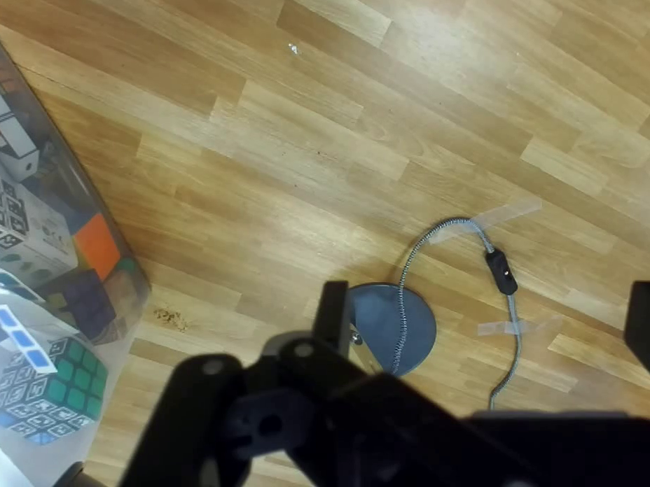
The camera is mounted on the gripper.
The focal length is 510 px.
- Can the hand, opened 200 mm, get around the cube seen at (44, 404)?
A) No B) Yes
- B
